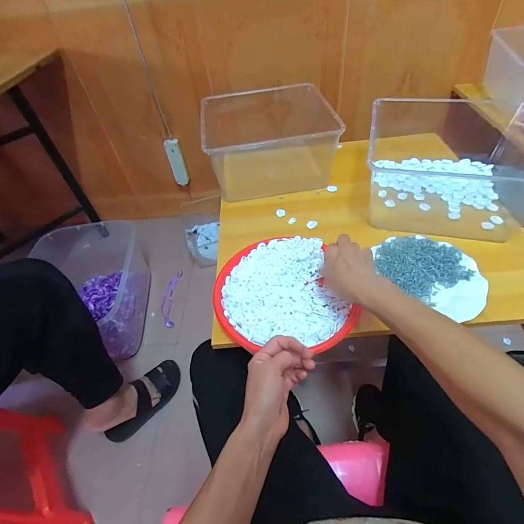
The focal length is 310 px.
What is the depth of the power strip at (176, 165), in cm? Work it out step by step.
Edges: (169, 138), (185, 186)
Real span ≈ 20.3 cm
Span in the image = √((185 - 169)² + (186 - 138)²) = 51 px
Depth = focal length · real span / span in the image = 310 · 20.3 / 51 = 123.4 cm
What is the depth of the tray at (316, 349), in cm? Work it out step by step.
Edges: (229, 259), (330, 349)
Real span ≈ 22.3 cm
Span in the image = √((330 - 229)² + (349 - 259)²) = 135 px
Depth = focal length · real span / span in the image = 310 · 22.3 / 135 = 51.2 cm
